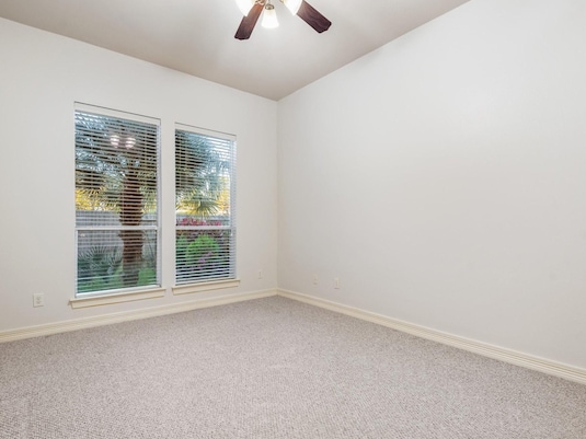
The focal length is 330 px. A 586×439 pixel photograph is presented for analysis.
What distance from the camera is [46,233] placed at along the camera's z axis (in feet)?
10.0

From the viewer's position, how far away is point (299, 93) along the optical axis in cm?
439

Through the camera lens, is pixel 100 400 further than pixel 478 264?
No

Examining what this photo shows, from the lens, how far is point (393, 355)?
2.56 meters

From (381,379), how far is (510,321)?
112 centimetres

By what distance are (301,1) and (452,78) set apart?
4.60 feet

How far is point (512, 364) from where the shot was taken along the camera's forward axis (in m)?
2.39

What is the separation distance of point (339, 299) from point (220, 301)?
1.50 m

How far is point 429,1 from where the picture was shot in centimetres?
268

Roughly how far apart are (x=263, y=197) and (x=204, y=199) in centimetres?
85

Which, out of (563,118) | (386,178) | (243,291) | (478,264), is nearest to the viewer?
(563,118)

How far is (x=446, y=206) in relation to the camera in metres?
2.84

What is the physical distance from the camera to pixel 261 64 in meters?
3.68

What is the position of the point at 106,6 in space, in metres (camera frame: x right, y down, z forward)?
(-1.52, -1.74, 2.74)

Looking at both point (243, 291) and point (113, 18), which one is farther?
point (243, 291)

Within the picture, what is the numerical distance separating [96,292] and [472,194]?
363 cm

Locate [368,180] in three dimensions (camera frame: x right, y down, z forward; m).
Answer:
(0.80, -0.41, 3.51)

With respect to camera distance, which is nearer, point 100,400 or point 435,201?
point 100,400

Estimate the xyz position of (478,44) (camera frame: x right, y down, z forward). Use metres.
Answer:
(1.46, -1.38, 2.63)

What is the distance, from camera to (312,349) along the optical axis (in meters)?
2.66

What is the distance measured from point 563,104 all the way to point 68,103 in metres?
4.07

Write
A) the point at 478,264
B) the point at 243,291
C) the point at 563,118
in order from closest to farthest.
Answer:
the point at 563,118, the point at 478,264, the point at 243,291

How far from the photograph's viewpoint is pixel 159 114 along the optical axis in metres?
3.74
